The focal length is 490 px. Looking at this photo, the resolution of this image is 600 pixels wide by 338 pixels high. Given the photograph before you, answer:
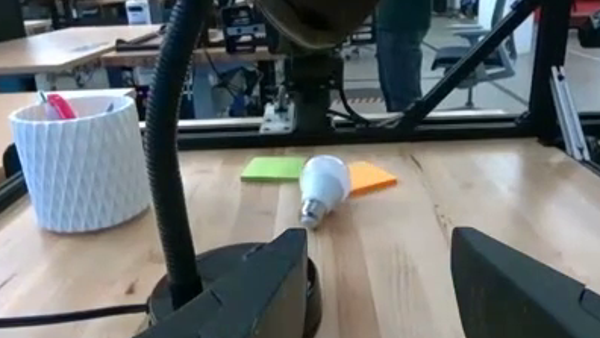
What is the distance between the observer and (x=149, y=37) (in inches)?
96.84

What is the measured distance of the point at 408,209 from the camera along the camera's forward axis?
52.4 cm

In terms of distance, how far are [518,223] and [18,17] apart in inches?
114.44

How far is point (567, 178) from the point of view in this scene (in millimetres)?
576

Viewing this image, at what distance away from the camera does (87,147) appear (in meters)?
0.48

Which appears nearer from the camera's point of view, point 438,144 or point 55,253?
point 55,253

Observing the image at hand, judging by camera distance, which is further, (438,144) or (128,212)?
(438,144)

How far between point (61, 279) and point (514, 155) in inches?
22.04

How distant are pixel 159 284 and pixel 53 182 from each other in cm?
18.6

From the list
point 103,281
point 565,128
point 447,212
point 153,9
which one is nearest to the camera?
point 103,281

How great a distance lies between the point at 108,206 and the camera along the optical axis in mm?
506

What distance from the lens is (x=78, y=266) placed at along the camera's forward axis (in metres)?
0.46

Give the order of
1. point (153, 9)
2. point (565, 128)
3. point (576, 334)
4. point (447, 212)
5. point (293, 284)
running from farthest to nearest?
point (153, 9) → point (565, 128) → point (447, 212) → point (293, 284) → point (576, 334)

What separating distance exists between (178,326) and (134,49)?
2261mm

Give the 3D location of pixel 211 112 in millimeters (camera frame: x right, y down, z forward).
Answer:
(-384, -247, 2197)

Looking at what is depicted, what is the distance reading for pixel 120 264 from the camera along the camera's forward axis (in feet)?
1.49

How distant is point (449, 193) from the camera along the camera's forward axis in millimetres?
555

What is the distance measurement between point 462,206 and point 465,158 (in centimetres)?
15.6

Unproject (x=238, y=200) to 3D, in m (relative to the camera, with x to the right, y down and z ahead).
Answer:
(-0.069, 0.036, 0.571)

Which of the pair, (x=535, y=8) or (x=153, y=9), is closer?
(x=535, y=8)

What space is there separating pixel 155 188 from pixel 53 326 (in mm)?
147

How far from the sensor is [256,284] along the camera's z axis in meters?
0.08

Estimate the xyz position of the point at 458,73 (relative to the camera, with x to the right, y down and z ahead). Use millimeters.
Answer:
(231, -139, 697)
